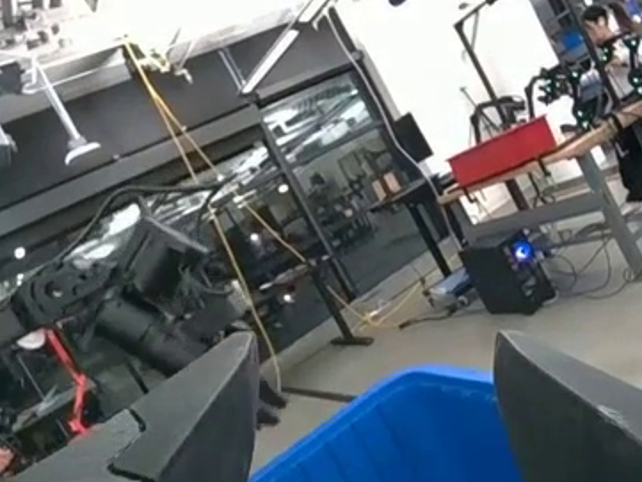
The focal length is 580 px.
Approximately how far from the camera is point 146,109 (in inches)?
195.06

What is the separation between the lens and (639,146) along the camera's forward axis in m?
3.496

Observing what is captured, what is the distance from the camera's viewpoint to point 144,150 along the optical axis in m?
4.902

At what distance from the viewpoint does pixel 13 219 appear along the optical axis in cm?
447.3

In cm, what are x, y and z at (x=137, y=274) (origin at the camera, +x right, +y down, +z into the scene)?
(-18.5, 3.4, 59.2)

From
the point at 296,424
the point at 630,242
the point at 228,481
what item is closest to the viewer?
the point at 228,481

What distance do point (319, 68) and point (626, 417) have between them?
565.6 cm

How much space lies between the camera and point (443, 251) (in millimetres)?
4868

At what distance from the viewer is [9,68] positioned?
344.3 centimetres

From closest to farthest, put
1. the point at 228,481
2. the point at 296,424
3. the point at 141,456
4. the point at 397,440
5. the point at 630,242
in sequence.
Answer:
the point at 141,456 < the point at 228,481 < the point at 397,440 < the point at 630,242 < the point at 296,424

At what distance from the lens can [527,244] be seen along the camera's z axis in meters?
3.518

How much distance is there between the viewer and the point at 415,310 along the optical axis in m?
4.832

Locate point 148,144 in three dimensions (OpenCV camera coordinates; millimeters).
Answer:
(-1443, -805, 4919)

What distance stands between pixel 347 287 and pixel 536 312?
2.116m

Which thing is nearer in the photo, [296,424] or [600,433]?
[600,433]

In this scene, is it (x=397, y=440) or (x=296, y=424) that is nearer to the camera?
(x=397, y=440)

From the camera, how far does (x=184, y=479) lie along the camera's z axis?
0.211 ft

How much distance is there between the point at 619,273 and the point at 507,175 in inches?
35.52

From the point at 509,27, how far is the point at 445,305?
2.119 m

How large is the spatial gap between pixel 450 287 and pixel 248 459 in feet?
14.744

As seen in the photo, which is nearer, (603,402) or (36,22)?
(603,402)

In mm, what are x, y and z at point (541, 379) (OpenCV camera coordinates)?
(34, 21, 87)

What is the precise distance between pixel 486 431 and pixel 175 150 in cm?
479.4
